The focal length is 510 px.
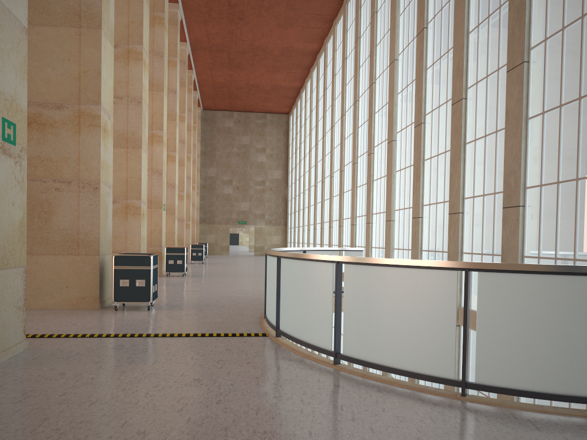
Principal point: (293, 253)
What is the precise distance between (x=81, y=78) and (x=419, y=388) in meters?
12.2

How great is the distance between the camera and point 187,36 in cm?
3829

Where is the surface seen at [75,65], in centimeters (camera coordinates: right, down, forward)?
(-594, -513, 1382)

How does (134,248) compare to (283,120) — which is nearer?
(134,248)

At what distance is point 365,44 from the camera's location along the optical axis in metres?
27.5

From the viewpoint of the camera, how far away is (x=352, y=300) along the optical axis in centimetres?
784

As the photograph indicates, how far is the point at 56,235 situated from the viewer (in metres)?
13.9

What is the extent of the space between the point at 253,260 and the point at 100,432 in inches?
1647

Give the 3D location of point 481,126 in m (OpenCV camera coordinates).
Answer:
(5.43, -3.66, 14.68)

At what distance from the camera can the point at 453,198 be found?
1612cm

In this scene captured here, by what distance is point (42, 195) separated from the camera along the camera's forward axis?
13808mm

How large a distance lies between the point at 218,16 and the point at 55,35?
23.7 m

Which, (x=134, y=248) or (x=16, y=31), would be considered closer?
(x=16, y=31)

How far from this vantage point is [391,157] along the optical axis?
22375 millimetres

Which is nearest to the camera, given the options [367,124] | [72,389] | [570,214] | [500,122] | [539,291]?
[539,291]

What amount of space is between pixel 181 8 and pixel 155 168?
1352 cm

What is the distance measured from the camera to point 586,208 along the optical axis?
10.3m

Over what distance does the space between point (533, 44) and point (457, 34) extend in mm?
4309

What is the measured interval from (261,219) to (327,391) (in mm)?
55556

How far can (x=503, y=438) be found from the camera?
5234 mm

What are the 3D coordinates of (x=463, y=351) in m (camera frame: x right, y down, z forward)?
(2.19, 1.27, 6.55)

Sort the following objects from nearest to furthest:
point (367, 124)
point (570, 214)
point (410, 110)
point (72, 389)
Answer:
point (72, 389) < point (570, 214) < point (410, 110) < point (367, 124)

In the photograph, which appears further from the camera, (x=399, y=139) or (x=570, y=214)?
(x=399, y=139)
